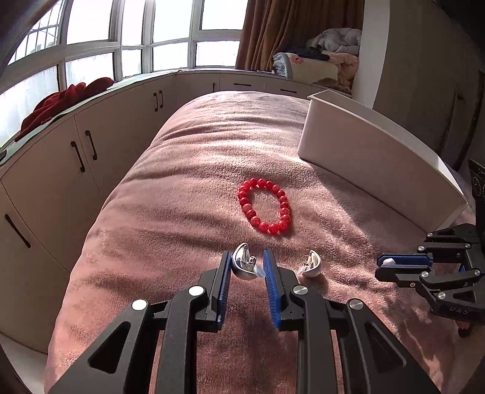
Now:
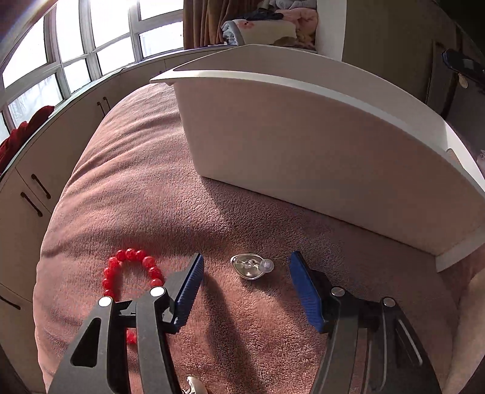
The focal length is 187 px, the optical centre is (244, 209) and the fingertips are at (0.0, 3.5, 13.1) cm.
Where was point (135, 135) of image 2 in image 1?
[240, 122]
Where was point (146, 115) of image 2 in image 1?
[243, 112]
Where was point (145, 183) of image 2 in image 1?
[265, 150]
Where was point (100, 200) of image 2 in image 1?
[225, 150]
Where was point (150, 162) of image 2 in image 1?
[262, 141]
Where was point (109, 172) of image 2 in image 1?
[227, 138]
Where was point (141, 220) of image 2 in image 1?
[269, 167]
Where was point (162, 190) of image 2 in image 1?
[279, 157]
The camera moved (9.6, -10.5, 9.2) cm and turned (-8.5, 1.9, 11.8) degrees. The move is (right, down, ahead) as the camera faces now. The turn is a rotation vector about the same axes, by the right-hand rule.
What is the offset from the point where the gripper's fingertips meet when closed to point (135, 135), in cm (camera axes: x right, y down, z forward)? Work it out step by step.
In image 1: (240, 122)
Lens distortion: too large to triangulate
Depth ≈ 21.6 cm
Right of the camera ≈ -15.4 cm
Down from the camera ≈ -10.5 cm
Offset = (right, down, depth) − fingertips = (-15.4, -10.5, 21.6) − (0.0, 3.5, 13.1) = (-15.4, -14.0, 8.5) cm
Between the fingers? no
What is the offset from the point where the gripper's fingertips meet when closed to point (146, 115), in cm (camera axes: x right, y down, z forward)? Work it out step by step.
In image 1: (243, 112)
Lens distortion: too large to triangulate
Depth ≈ 24.2 cm
Right of the camera ≈ -15.9 cm
Down from the camera ≈ -15.2 cm
Offset = (right, down, depth) − fingertips = (-15.9, -15.2, 24.2) − (0.0, 3.5, 13.1) = (-15.9, -18.7, 11.1) cm
Between the fingers? no
